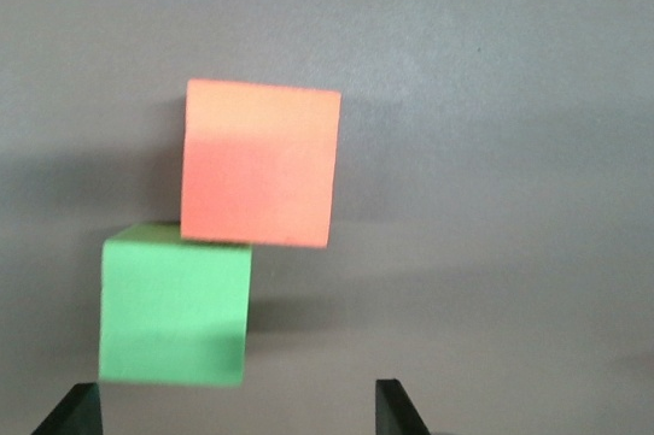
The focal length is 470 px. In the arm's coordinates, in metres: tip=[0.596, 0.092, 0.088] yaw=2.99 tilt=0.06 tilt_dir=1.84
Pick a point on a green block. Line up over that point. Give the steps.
Green block: pixel (175, 307)
Where the gripper would land: (242, 348)
Offset right in the picture ≈ -0.027 m
Offset up in the picture ≈ 0.018 m
Picture right, in the arm's axes = (cos(yaw), sin(yaw)) = (cos(2.99), sin(2.99)) = (-0.989, 0.151)
Picture up, in the arm's axes = (-sin(yaw), cos(yaw)) = (-0.151, -0.989)
Move = offset right × picture right + offset up × picture up = -0.027 × (-0.989, 0.151) + 0.018 × (-0.151, -0.989) = (0.024, -0.022) m
New position = tip + move = (0.596, 0.092) + (0.024, -0.022) = (0.620, 0.070) m
Distance to move = √(0.024² + (-0.022)²) = 0.033 m
Lined up before moving (within 0.02 m)? 0.033 ≥ 0.02, so no
